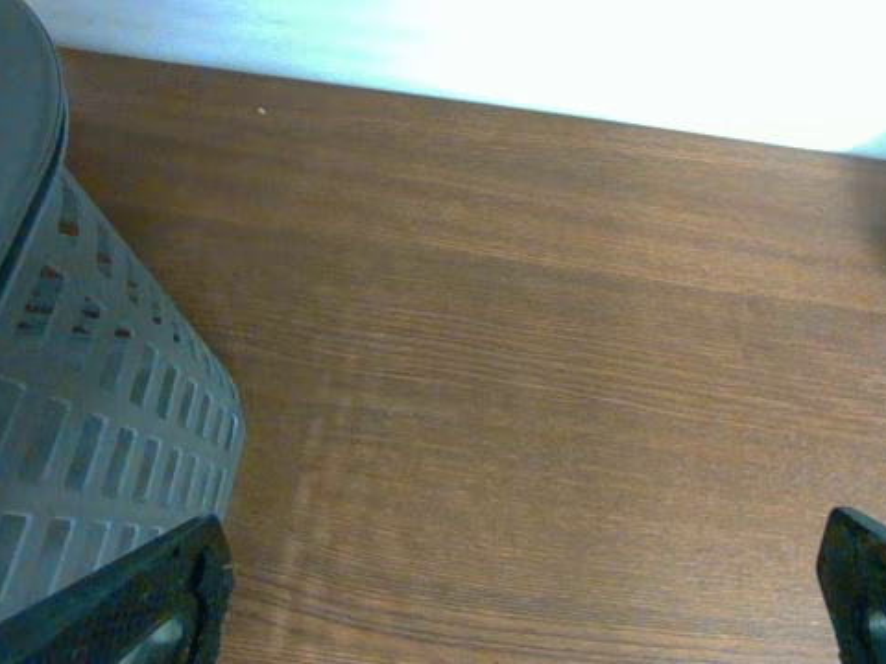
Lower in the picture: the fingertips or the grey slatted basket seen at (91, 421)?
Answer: The fingertips.
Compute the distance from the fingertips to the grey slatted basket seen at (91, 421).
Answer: Roughly 20.6 cm.
